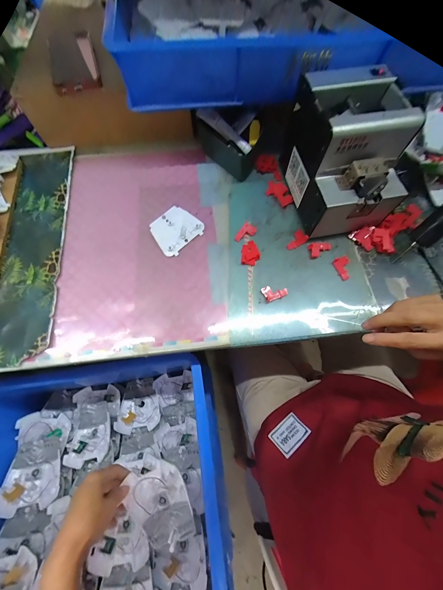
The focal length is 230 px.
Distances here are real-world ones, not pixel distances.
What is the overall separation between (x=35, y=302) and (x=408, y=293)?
0.570 meters

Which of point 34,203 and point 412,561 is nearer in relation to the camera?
point 412,561

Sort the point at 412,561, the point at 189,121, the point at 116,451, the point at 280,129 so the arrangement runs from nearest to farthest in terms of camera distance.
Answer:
the point at 412,561
the point at 280,129
the point at 189,121
the point at 116,451

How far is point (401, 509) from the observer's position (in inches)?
6.71

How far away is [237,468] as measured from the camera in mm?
877

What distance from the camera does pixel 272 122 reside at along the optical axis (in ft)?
1.295

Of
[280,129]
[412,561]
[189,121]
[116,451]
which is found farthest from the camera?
[116,451]

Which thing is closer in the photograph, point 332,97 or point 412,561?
point 412,561

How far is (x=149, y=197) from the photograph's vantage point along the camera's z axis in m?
0.420

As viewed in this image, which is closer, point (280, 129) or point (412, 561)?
point (412, 561)

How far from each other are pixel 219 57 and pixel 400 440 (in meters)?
0.490

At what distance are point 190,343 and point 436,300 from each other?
29.8cm

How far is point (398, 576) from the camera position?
147 millimetres

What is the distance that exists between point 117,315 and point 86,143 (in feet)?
1.210

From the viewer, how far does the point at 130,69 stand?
30.2cm

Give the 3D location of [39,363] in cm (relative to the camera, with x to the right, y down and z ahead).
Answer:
(-25.8, 9.8, 32.7)

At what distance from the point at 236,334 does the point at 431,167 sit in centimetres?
41.4

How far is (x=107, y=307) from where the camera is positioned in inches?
13.82

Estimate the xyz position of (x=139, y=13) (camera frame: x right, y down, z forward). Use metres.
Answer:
(-0.121, -0.414, 0.338)

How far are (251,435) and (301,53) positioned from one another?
0.610 meters

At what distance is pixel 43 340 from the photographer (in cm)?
32.8

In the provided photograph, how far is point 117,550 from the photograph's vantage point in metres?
0.392

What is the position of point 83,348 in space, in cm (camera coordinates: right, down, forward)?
(-19.6, 7.6, 32.6)
